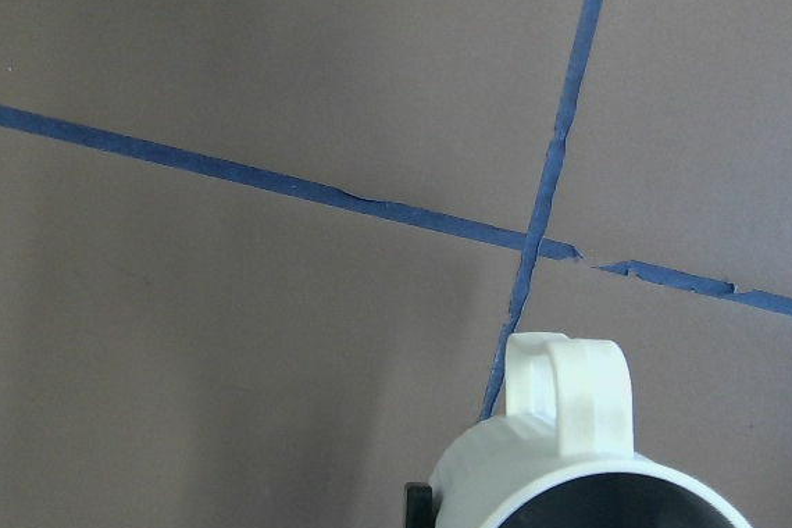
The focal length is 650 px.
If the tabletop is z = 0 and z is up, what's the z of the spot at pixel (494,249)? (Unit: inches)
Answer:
0.0 inches
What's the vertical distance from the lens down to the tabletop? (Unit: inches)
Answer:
13.7 inches
